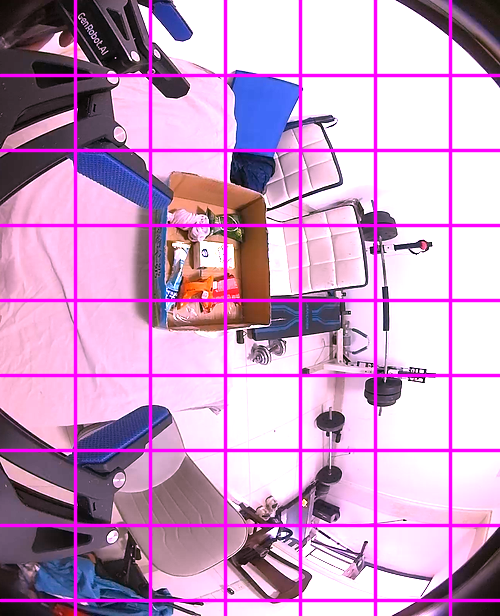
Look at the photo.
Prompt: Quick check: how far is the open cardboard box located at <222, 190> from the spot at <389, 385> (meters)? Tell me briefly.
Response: Just about 1.676 metres.

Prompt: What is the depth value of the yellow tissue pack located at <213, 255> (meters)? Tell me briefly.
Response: 0.537 metres, roughly.

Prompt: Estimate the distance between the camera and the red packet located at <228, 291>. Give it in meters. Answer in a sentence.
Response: It's roughly 0.567 metres from the lens.

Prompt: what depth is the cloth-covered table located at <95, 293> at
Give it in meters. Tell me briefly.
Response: Roughly 0.416 metres from the viewpoint.

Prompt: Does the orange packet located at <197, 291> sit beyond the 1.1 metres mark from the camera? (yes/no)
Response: no

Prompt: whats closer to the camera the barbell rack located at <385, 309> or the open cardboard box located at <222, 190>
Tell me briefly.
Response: Closer: the open cardboard box

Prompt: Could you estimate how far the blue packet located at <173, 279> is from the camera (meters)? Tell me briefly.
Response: Roughly 0.496 metres.

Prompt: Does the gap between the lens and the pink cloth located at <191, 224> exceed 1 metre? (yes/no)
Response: no

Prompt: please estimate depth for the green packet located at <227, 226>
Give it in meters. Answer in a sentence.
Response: It's 0.563 metres away.

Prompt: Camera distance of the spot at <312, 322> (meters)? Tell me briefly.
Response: Close to 1.690 metres.

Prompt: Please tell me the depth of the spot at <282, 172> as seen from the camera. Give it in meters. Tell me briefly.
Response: 1.058 metres from the camera.

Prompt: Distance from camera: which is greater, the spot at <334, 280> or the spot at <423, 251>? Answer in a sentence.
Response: The spot at <423, 251>, it's more distant.

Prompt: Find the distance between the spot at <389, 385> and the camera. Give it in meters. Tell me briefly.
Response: Roughly 1.427 metres.

